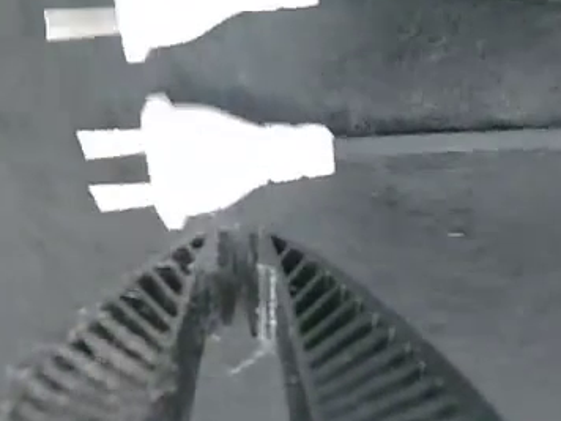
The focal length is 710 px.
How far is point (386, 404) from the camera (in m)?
0.090
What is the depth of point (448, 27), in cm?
14.5
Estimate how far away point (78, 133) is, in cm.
15.6
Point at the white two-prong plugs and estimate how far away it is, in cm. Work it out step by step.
Location: (219, 160)
Edges: (190, 104), (227, 207)
Apparent size = sqrt((227 - 190)**2 + (207 - 104)**2) = 109 px
Actual size ~ 2.6 cm
Distance = focal length * actual size / apparent size = 710 * 2.6 / 109 = 16.9 cm
